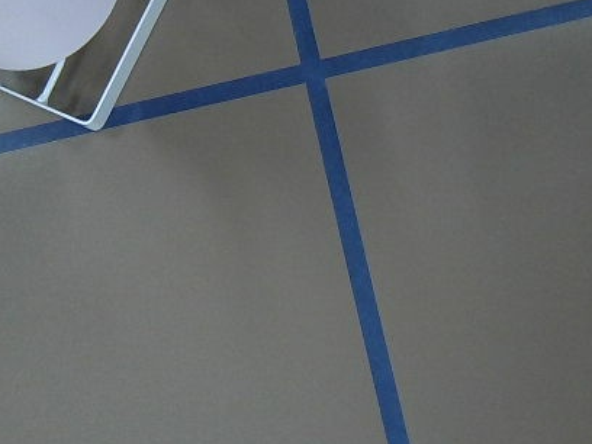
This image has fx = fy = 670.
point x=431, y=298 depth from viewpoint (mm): 324
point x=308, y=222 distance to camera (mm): 332
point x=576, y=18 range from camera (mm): 328
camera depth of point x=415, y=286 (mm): 325
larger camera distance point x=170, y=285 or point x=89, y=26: point x=170, y=285
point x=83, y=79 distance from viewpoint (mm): 346
